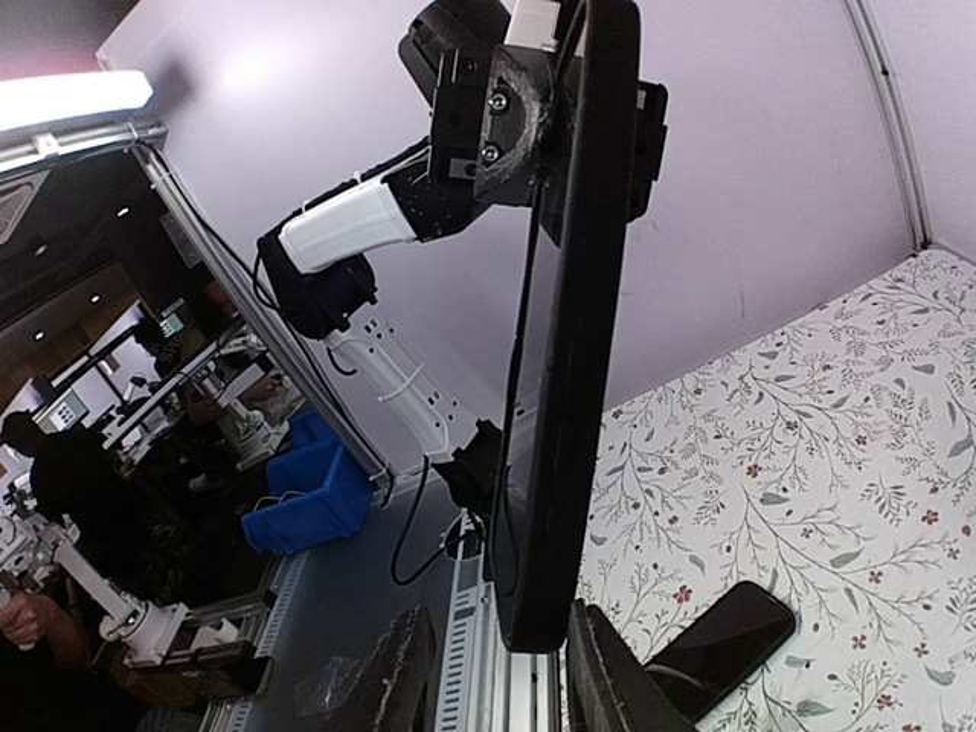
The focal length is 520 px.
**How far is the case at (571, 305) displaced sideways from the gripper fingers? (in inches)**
right by 0.5 in

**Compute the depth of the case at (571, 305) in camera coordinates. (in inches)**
3.6 in

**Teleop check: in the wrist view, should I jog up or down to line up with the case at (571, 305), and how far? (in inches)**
up by 2.3 in

